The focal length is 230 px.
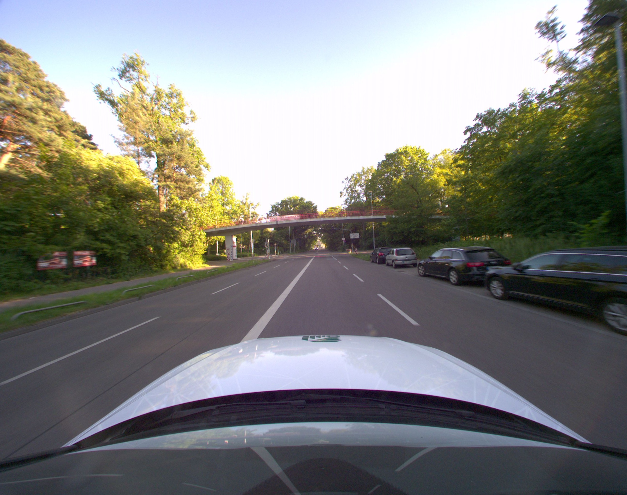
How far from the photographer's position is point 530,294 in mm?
5710

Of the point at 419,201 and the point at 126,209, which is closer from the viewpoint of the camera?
the point at 126,209

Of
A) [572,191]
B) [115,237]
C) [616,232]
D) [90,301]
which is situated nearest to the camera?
[90,301]

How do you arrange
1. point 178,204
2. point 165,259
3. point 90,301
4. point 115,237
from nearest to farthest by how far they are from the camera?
point 90,301 → point 115,237 → point 165,259 → point 178,204

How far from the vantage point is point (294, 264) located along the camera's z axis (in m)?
22.2

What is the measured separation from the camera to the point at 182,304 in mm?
7432

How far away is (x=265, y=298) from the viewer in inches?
285

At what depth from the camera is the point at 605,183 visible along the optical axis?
30.4 feet

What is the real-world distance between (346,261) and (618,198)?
19.1 m

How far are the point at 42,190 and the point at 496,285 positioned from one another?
19.2 m

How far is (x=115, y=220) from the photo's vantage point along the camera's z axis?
565 inches

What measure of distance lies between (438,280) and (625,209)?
7.00m

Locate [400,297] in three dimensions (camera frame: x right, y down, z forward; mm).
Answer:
(2472, 1511, 7035)

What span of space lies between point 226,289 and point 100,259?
11.0 meters

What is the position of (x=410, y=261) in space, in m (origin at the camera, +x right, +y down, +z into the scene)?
(6.41, 1.02, 16.25)

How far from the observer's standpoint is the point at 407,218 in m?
25.3

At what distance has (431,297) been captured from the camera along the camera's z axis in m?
6.94

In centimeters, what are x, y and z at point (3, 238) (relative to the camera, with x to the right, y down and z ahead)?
(-1304, -29, 973)

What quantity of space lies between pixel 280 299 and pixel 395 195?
2325cm

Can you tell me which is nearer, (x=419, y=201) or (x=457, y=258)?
(x=457, y=258)

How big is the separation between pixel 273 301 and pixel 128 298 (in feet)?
20.8

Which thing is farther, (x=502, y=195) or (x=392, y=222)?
(x=392, y=222)

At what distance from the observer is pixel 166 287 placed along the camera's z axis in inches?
438
